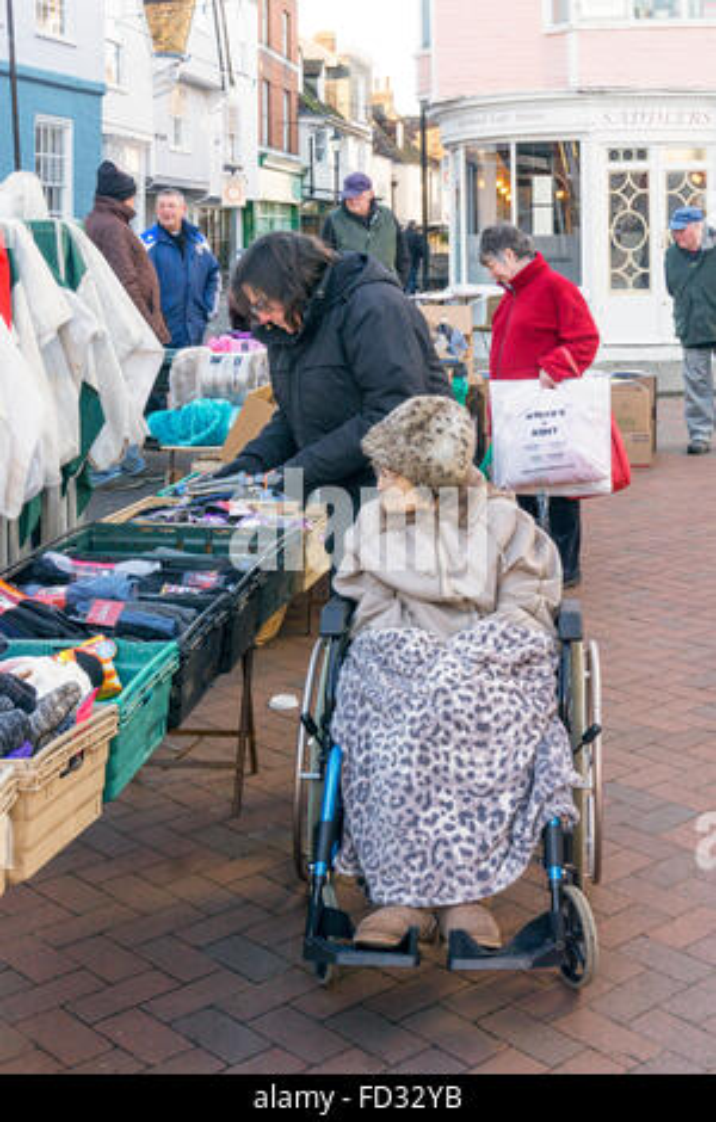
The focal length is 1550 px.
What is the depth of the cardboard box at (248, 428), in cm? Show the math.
Opposite edges: (268, 384), (229, 462)
Real size: about 43.1 cm
Size in the image = sqrt((268 - 229)^2 + (462 - 384)^2) = 87 px
Distance = focal length * real size / size in the image = 1550 * 43.1 / 87 = 767.9 cm
